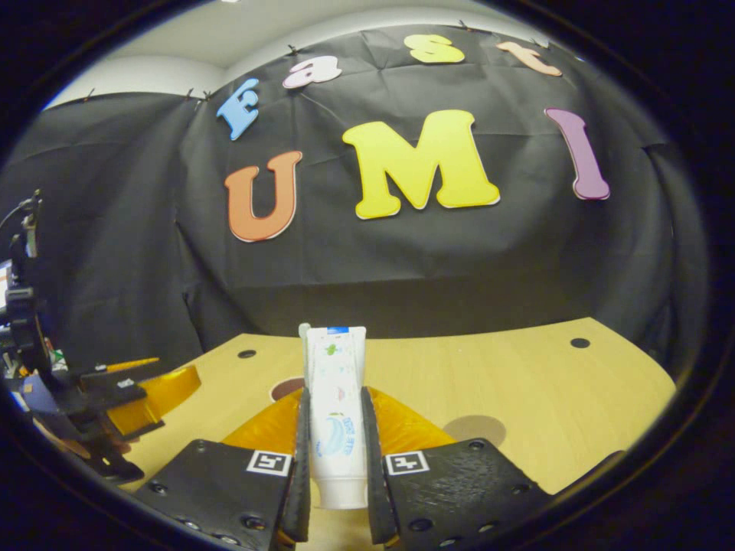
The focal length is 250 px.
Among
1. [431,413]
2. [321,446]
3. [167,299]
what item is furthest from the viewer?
[167,299]

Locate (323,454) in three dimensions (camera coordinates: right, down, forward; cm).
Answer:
(-1.8, 9.4, 8.3)

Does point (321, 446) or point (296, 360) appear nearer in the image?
point (321, 446)

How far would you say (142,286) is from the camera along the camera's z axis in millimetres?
656

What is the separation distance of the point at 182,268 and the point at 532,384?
47.55 inches

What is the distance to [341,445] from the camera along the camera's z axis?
87mm

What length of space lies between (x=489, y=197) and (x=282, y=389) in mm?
585

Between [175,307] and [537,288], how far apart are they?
1249 millimetres

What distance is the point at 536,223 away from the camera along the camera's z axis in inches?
17.87

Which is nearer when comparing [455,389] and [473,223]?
[455,389]

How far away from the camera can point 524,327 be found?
1.693 feet

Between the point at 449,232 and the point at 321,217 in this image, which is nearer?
the point at 449,232

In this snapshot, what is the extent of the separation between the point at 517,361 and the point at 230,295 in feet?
2.876

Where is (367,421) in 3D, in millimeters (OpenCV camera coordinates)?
(2, 78, 97)

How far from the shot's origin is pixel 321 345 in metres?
0.145

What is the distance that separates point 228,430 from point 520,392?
481mm

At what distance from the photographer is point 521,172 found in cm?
44.6

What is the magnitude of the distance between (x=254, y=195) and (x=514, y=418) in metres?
0.920

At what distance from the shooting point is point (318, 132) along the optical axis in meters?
0.631

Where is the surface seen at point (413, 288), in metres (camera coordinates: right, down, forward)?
(0.111, 0.034, 0.580)

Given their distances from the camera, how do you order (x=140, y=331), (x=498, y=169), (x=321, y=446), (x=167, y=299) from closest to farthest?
(x=321, y=446) < (x=498, y=169) < (x=140, y=331) < (x=167, y=299)

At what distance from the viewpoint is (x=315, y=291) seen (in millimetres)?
659

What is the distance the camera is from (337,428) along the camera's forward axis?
9.6 cm
